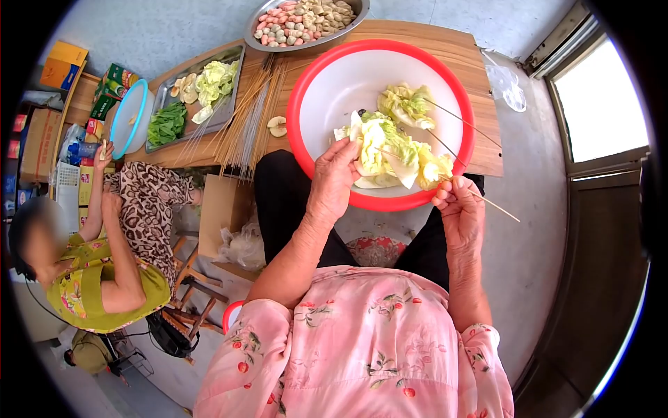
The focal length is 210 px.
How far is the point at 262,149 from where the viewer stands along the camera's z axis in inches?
20.72

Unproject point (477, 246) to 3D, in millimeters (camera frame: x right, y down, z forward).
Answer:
(219, 58, 258)

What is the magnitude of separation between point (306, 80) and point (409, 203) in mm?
321

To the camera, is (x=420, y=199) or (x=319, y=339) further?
(x=420, y=199)

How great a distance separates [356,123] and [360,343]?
29.8 centimetres

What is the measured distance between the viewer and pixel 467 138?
331mm

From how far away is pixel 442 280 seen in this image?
15.11 inches

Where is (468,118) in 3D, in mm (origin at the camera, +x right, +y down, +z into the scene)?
(271, -173, 325)

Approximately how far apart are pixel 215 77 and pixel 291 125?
40.1cm

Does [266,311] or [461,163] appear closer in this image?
[266,311]

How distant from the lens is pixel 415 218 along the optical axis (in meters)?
0.750

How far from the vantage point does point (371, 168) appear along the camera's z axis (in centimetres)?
32.2

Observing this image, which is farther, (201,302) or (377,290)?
(201,302)

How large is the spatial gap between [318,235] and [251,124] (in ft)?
1.311

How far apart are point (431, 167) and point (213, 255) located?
75.7 centimetres

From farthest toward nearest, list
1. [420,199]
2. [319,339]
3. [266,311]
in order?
1. [420,199]
2. [266,311]
3. [319,339]

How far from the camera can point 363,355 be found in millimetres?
199

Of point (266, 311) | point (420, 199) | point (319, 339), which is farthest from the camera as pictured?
point (420, 199)

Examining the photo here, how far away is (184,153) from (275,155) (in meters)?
0.355

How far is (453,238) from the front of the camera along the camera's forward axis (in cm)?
28.6

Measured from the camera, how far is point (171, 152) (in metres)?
0.637

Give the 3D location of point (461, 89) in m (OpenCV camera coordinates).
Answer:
(0.267, -0.239, 0.323)

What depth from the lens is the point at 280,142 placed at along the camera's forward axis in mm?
521
